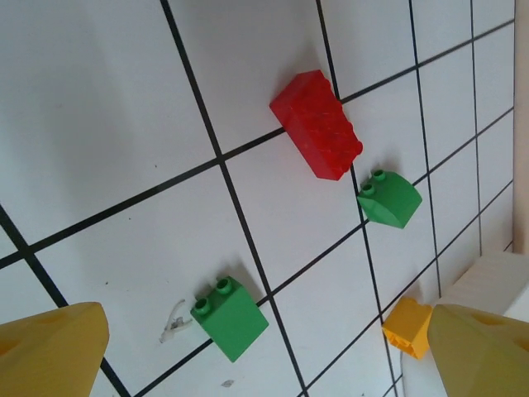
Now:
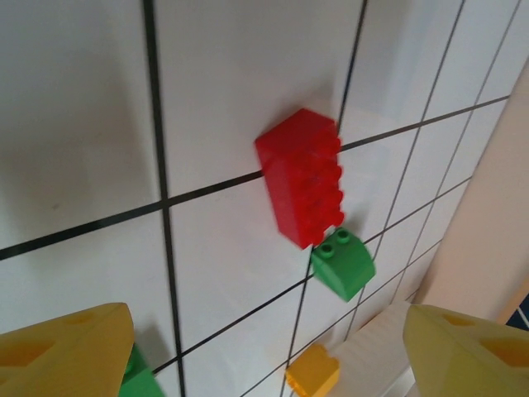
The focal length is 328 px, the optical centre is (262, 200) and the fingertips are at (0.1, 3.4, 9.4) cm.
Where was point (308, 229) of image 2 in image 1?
[333, 159]
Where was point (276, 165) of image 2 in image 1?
[293, 120]
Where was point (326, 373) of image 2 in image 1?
[421, 319]
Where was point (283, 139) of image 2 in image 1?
[288, 94]
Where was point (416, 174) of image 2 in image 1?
[437, 112]
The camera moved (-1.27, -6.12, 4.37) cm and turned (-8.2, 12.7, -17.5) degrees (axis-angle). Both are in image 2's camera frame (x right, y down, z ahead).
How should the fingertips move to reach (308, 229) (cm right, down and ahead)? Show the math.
In image 1: (333, 159)
Lens distortion: small
Without the rotation = (333, 159) rotated by (8.2, -12.7, 17.5) degrees = (277, 125)
Disparity in y = 125 - 229 = -104 px
Pixels from centre = 125 - 200 = -75 px
Depth = (focal length × move down - pixels from centre × move ahead) / disparity = (328 × (-6.12) - (-75) × 4.37) / (-104) = (-2007.36 - (-327.75)) / (-104) = -1679.61 / (-104) = 16.2 cm
Right of the camera = (x - centre x) × depth / focal length = (308 - 262) × 16.2 / 328 = 2.3 cm
Down from the camera = (y - centre y) × depth / focal length = (229 - 200) × 16.2 / 328 = 1.4 cm
Offset = (right, down, depth) - fingertips = (2.3, 1.4, 16.2) - (0.1, 3.4, 9.4) = (2.2, -2.0, 6.8) cm
Between the fingers? no
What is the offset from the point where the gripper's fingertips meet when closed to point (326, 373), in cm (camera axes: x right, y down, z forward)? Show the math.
In image 1: (421, 319)
Lens distortion: small
Without the rotation = (421, 319) rotated by (8.2, -12.7, 17.5) degrees = (304, 290)
Disparity in y = 290 - 373 = -83 px
Pixels from centre = 290 - 200 = 90 px
Depth = (focal length × move down - pixels from centre × move ahead) / disparity = (328 × (-6.12) - 90 × 4.37) / (-83) = (-2007.36 - 393.3) / (-83) = -2400.66 / (-83) = 28.9 cm
Right of the camera ≈ 5.6 cm
Down from the camera ≈ 15.4 cm
Offset = (right, down, depth) - fingertips = (5.6, 15.4, 28.9) - (0.1, 3.4, 9.4) = (5.5, 12.0, 19.5) cm
Between the fingers? no
